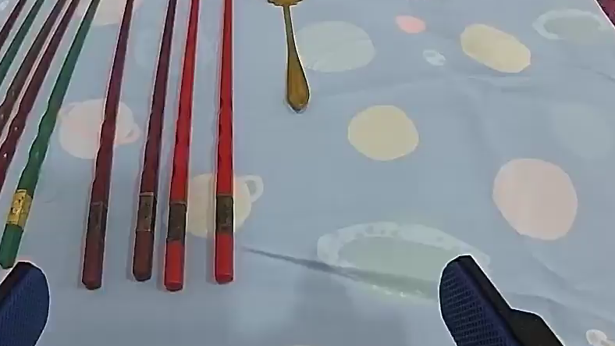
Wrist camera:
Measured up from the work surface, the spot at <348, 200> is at zero centimetres.
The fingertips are six centimetres off the work surface.
